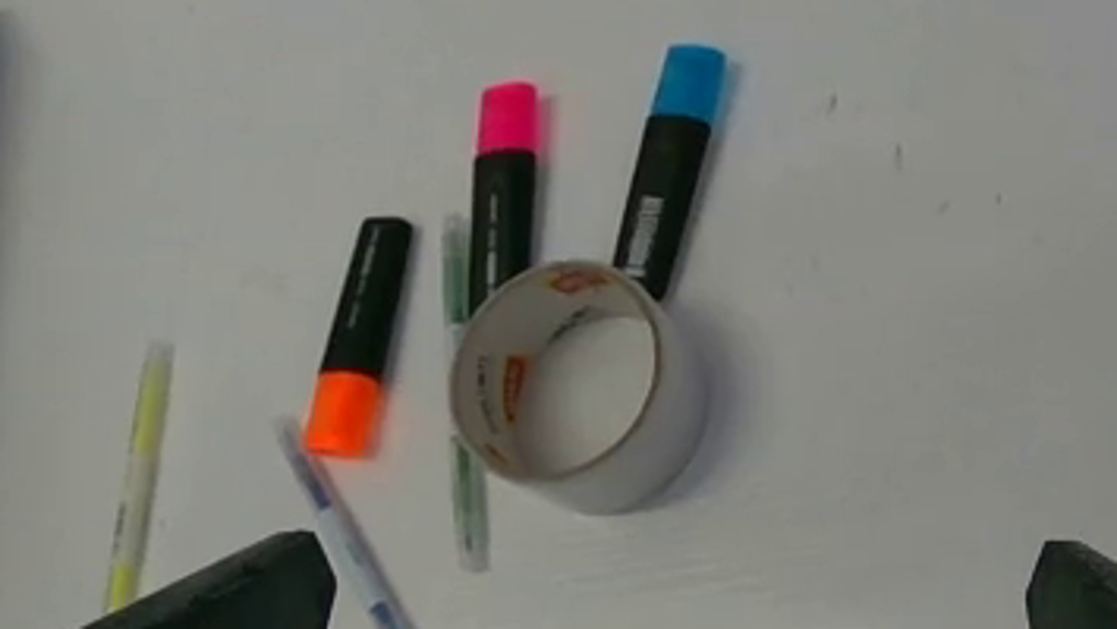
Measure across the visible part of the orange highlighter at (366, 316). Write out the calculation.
True size ≈ 10.4 cm
Endpoints: (335, 458), (388, 219)
Size in pixels = √((388 - 335)² + (458 - 219)²) = 245 px
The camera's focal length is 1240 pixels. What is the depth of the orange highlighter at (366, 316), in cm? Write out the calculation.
Depth = focal length · true size / size in pixels = 1240 · 10.4 / 245 = 52.6 cm
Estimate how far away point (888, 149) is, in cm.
46.8
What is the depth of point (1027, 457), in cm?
41.6
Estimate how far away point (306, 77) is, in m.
0.579
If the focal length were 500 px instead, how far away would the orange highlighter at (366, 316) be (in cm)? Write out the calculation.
Depth = focal length · true size / size in pixels = 500 · 10.4 / 245 = 21.2 cm
